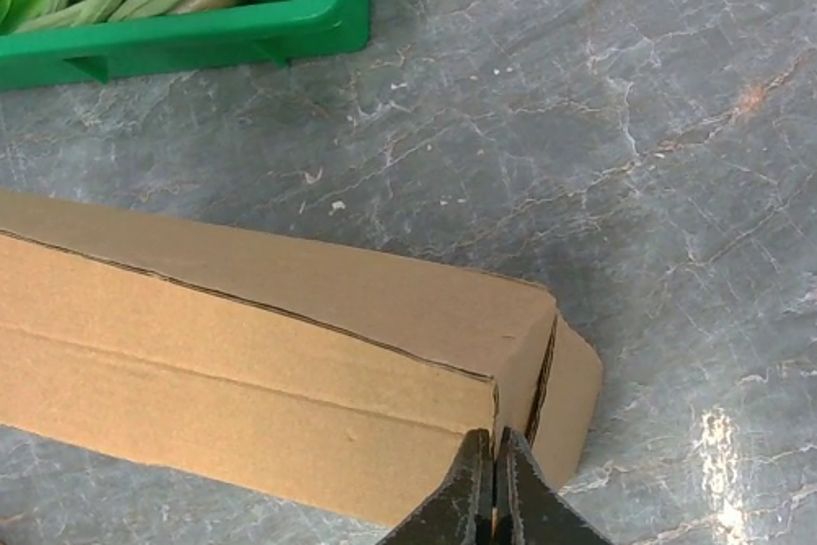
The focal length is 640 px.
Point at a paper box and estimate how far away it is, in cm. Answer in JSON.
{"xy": [312, 372], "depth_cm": 16.6}
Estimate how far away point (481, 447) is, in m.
0.133
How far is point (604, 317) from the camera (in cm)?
34.0
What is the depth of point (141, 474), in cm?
40.2
